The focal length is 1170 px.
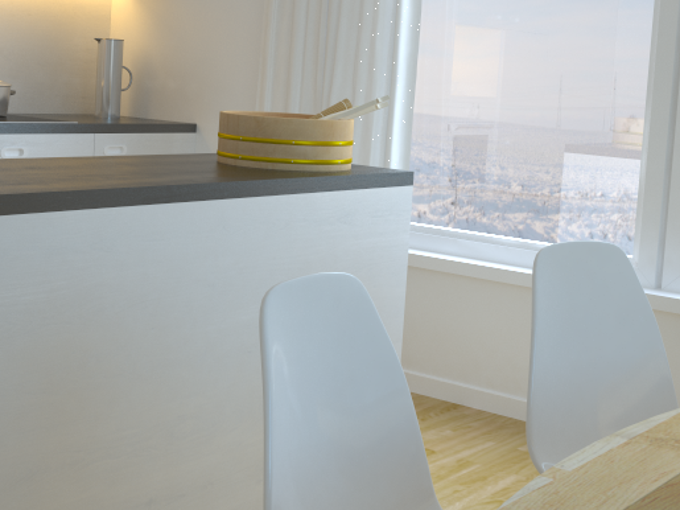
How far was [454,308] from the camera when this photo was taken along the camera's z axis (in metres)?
4.45

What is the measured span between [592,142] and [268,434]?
278cm

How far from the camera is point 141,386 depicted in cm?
253

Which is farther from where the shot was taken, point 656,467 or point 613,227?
point 613,227

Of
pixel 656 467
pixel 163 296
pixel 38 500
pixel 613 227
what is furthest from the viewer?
pixel 613 227

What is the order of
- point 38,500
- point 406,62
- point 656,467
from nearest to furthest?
point 656,467
point 38,500
point 406,62

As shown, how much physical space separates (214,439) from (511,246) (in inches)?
75.7

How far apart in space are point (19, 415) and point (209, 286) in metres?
0.56

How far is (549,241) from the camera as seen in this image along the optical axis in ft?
14.1

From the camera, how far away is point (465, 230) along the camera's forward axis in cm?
450

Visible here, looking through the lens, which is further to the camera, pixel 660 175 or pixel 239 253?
pixel 660 175

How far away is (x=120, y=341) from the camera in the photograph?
2461 mm

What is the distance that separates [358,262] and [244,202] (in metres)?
0.52

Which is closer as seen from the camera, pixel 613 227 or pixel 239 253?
pixel 239 253

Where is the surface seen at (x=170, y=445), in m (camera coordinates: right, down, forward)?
(-0.38, 0.42, 2.64)

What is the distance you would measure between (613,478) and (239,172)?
63.1 inches

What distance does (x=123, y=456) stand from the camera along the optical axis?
99.1 inches

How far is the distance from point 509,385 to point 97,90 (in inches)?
88.9

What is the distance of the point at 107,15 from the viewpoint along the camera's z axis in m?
5.41

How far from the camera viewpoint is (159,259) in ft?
8.25

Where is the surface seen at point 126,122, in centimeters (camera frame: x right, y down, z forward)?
(-91, -56, 491)

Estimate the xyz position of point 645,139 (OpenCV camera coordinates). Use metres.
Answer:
(1.05, -0.40, 4.04)

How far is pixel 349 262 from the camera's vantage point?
3100 millimetres
